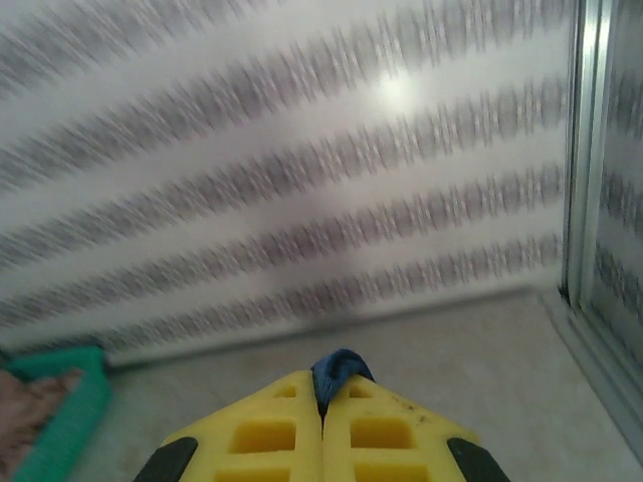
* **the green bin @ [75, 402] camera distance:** 722 mm
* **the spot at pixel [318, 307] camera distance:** 793 mm
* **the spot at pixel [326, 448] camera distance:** 60 mm
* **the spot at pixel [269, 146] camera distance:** 612 mm
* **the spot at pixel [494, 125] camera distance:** 581 mm
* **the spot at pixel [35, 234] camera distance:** 716 mm
